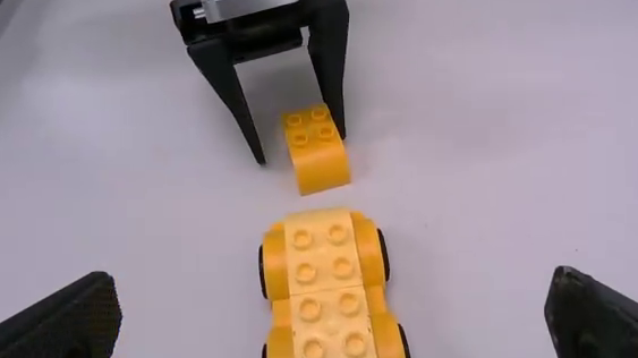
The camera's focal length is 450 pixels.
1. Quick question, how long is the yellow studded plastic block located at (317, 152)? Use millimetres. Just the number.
51
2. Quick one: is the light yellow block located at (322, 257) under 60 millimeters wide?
Yes
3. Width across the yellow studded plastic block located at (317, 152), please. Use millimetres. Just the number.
32
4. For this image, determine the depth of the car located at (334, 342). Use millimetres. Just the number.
173
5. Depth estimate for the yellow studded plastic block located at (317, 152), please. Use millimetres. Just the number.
259
